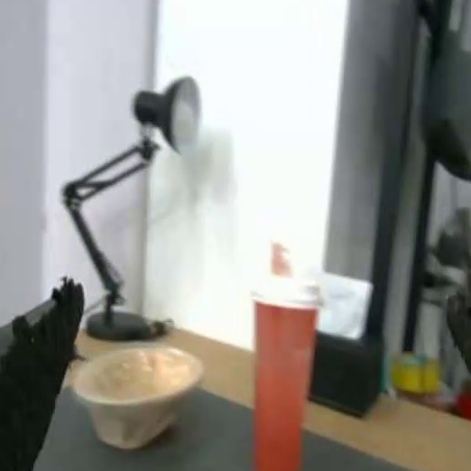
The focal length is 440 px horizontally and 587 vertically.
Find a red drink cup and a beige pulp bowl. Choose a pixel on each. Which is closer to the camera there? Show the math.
Red drink cup: pixel (287, 308), depth ≈ 50.2 cm
Beige pulp bowl: pixel (130, 380), depth ≈ 66.9 cm
Comparison: 50.2 < 66.9
Answer: red drink cup
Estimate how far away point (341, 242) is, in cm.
101.3
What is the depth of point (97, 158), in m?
1.274
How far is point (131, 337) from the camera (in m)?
1.021
